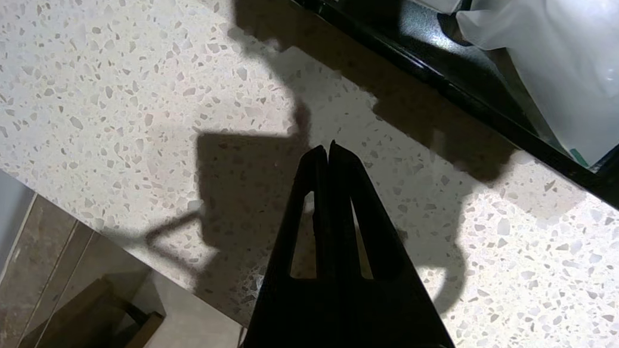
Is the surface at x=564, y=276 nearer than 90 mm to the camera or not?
No
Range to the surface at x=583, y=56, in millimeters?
119 mm
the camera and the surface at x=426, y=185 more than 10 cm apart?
Yes
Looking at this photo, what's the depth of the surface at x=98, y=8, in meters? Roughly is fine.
0.16 m
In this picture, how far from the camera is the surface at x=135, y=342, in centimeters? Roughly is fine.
128 cm
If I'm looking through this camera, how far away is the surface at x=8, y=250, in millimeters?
512 mm
